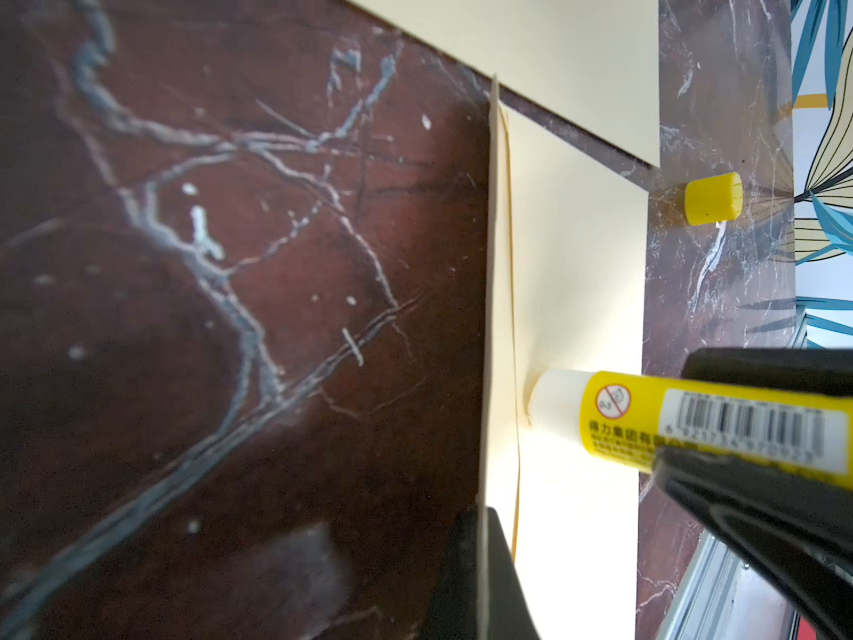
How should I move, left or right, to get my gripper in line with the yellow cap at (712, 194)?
Right
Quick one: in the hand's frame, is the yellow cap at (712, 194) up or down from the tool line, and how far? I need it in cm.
5.4 centimeters up
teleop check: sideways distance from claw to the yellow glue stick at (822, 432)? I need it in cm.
6.8 centimeters to the right
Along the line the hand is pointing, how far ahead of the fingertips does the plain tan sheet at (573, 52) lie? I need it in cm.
10.5 centimeters
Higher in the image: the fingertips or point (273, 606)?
The fingertips
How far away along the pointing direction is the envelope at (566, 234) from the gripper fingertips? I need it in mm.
75 millimeters
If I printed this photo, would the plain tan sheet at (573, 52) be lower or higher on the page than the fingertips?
Higher
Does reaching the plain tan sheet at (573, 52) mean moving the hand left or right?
Right
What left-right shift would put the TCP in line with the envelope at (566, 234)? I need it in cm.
3.5 centimeters to the right
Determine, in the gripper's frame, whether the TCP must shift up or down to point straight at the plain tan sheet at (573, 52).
Up
